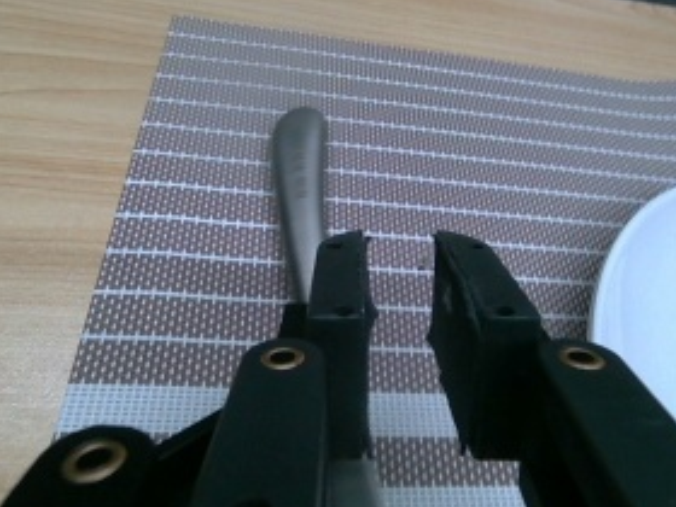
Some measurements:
> Tell me how far it is between the striped mat at <199, 259> and the metal utensil handle at <300, 182>. A rough figure will do.
roughly 4 centimetres
> Where along the depth axis is the striped mat at <199, 259>, counting from the camera? A rough figure will do.
roughly 15 centimetres
> What's the depth of the metal utensil handle at <300, 182> in this frame? A rough figure will do.
roughly 16 centimetres
> Which is further off, point <389, 37> or point <54, 220>?
point <389, 37>
> Is point <583, 433> or is point <546, 124> the farther one from the camera?
point <546, 124>
> Does point <35, 47> fall at a range of less than 40 centimetres from the camera? Write 1 for yes and 0 for no.
1
> Kindly provide the distance between point <619, 80> and point <546, 124>. A rough figure will do.
roughly 6 centimetres
> From this vantage point, how far off is point <346, 228>? A rough figure will do.
roughly 16 centimetres
